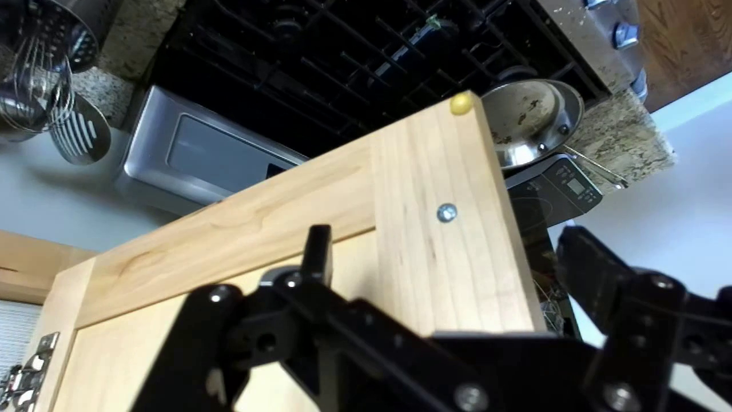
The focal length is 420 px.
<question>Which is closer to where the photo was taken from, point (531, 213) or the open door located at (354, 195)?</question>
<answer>That's the open door located at (354, 195).</answer>
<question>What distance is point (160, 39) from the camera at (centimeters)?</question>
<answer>Roughly 72.7 cm from the viewpoint.</answer>
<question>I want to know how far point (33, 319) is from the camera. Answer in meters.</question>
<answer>Estimated at 0.352 m.</answer>
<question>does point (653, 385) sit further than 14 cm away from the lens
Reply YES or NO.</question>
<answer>NO</answer>
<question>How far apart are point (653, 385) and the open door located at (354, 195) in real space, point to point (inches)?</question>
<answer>Looks like 5.9 in.</answer>
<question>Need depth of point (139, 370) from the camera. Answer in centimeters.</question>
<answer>I'd estimate 23.2 cm.</answer>
